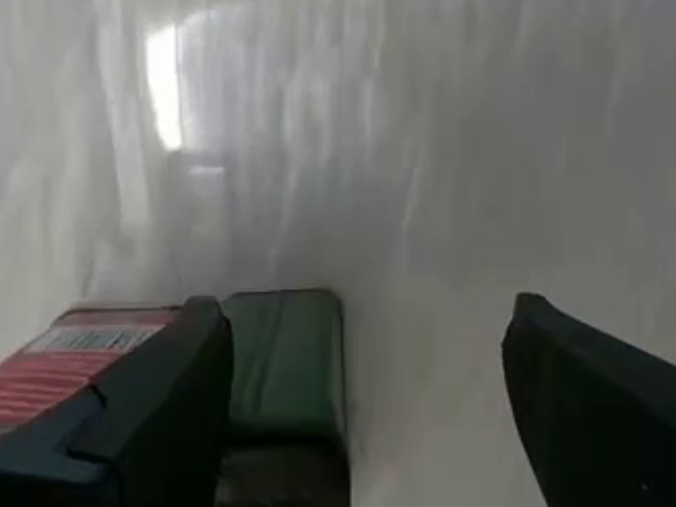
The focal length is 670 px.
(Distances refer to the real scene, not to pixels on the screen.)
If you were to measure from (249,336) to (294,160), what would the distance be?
0.05m

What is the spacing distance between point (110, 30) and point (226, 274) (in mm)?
71

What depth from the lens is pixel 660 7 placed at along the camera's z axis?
0.17 metres

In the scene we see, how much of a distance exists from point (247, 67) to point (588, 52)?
0.09 metres

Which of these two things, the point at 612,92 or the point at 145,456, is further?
the point at 612,92

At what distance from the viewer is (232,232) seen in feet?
0.59

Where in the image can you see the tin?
[42, 383]

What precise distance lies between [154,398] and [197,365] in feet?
0.04

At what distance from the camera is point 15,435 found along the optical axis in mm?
63

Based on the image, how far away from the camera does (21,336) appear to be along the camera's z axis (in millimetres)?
185

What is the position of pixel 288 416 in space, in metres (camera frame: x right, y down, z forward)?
(-0.008, 0.026, 0.107)

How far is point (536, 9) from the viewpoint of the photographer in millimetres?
168

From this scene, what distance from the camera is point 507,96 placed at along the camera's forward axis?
0.17 m

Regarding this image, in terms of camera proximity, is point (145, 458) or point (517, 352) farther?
point (517, 352)

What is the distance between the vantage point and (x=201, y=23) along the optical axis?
6.58 inches

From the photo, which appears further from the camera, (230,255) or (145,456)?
(230,255)

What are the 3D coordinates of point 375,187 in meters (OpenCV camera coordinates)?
(0.009, -0.018, 0.177)

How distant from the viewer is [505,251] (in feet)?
0.60
